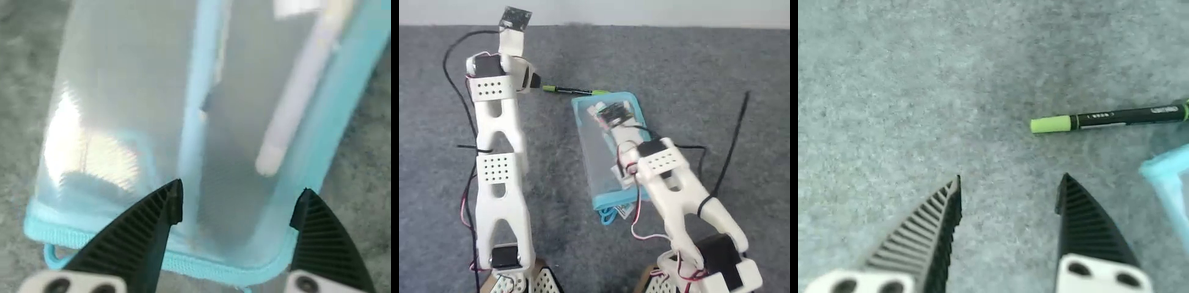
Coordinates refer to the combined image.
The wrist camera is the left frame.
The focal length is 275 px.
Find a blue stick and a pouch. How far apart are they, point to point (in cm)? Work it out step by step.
Blue stick: pixel (202, 91), depth: about 13.4 cm
Pouch: pixel (140, 122), depth: about 13.7 cm
Difference across the image: about 3.4 cm
Depth difference = 13.7 - 13.4 = 0.3 cm
Distance = sqrt(difference across the image^2 + depth difference^2) = sqrt(3.4^2 + 0.3^2) = 3.4 cm
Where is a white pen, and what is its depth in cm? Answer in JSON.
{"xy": [294, 109], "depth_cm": 13.7}
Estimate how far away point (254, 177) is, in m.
0.15
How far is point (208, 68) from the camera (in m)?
0.13
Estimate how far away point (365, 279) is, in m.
0.08
